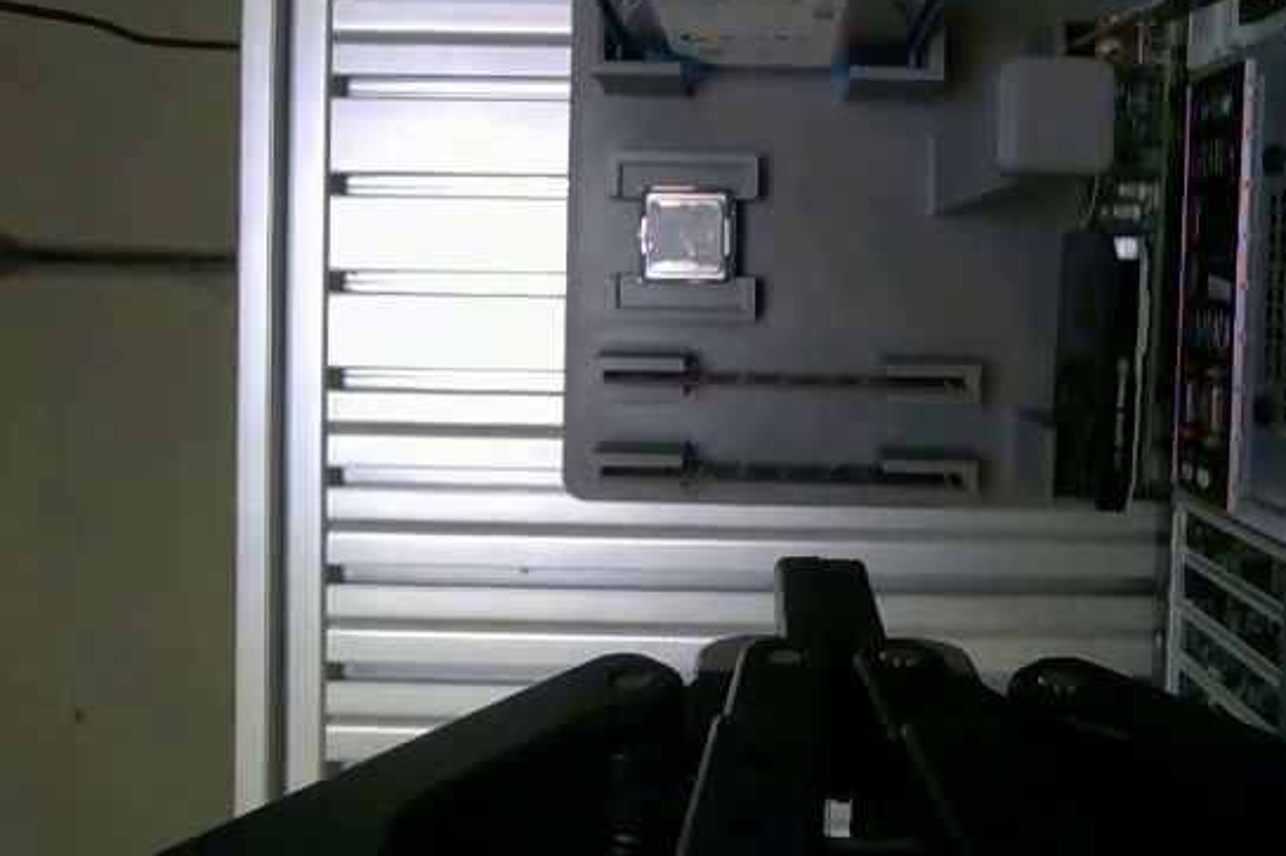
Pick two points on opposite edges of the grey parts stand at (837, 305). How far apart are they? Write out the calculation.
Real size ≈ 16.4 cm
Edge pixels: (833, 502), (842, 80)
Apparent size = sqrt((842 - 833)^2 + (502 - 80)^2) = 422 px
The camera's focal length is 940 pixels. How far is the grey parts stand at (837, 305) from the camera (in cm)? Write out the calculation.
Distance from the camera = focal length * real size / apparent size = 940 * 16.4 / 422 = 36.5 cm
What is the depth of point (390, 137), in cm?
37.3
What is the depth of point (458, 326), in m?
0.374
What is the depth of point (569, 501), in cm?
37.5
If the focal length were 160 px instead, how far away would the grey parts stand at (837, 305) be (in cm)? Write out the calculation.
Distance from the camera = focal length * real size / apparent size = 160 * 16.4 / 422 = 6.2 cm
